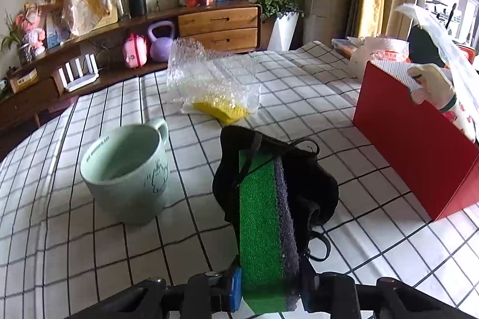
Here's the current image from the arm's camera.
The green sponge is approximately 1.2in in width.
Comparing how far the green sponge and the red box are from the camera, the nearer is the green sponge.
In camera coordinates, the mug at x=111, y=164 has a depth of 9.8in.
